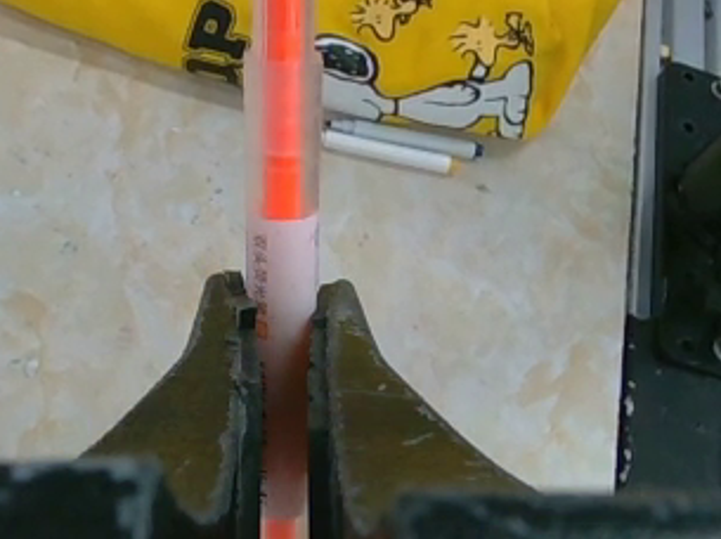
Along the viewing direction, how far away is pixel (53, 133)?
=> Around 42.9 cm.
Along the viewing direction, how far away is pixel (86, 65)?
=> Around 45.1 cm.
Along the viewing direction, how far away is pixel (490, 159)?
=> Around 50.0 cm.
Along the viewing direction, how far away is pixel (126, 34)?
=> Around 44.0 cm.
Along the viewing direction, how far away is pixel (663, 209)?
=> Around 51.3 cm.
